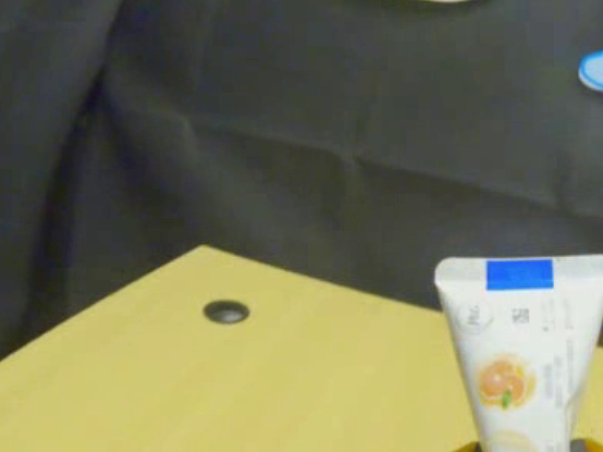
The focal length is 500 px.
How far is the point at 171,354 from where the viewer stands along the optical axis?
52.4 centimetres

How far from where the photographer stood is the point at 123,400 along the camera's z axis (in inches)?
17.33

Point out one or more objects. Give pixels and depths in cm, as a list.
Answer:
- toothpaste (523, 385): 9.8 cm
- worktop (191, 446): 39.1 cm

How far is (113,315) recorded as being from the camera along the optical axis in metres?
0.585

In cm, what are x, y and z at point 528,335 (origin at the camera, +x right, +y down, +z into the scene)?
(4.9, 2.8, 9.7)

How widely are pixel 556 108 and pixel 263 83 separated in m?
0.455

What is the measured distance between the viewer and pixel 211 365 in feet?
1.677

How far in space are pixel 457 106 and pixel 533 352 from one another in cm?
61.5

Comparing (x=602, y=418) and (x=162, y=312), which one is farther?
(x=162, y=312)

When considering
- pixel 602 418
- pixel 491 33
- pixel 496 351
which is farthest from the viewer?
pixel 491 33

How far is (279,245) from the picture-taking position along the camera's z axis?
823 millimetres

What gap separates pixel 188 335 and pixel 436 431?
30.5 cm

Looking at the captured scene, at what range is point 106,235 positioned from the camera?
3.336ft

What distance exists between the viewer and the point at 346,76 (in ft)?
2.348

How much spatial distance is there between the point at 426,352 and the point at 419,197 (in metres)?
0.262

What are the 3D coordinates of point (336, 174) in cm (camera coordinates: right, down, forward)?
(5.1, -8.8, 75.6)

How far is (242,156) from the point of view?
82.1 cm

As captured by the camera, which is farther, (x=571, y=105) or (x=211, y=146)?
(x=211, y=146)
